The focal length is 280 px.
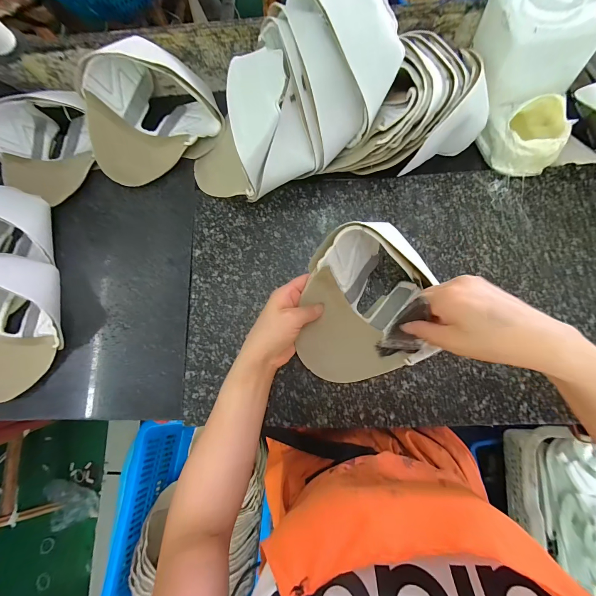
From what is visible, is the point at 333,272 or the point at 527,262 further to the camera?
the point at 527,262

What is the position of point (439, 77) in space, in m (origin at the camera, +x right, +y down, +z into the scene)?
(0.165, -0.257, 0.331)

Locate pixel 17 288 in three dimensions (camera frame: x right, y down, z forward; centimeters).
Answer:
(-35.0, -1.2, 35.3)

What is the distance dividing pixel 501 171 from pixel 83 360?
666 millimetres

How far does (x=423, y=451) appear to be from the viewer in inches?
15.20

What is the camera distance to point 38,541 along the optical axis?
3.484 ft

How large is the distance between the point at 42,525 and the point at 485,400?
1.591 meters

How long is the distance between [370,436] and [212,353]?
252mm

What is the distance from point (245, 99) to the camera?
33.8cm

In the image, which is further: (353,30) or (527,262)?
(527,262)

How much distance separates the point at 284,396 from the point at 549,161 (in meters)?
0.472

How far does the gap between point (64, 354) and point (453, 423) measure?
542 mm

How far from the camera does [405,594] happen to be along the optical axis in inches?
6.67

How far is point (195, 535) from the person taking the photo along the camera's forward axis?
0.285m

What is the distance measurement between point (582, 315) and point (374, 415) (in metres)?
0.296

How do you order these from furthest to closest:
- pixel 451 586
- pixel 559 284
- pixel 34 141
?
1. pixel 34 141
2. pixel 559 284
3. pixel 451 586

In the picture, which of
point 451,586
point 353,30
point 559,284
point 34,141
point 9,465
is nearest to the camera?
point 451,586

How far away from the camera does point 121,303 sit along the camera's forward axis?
0.423 m

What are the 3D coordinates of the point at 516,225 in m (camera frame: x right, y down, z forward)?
(0.304, -0.101, 0.393)

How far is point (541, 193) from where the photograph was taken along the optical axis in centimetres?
39.8

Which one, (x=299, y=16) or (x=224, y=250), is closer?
(x=299, y=16)

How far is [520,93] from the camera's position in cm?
37.3

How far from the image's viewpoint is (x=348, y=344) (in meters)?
0.366
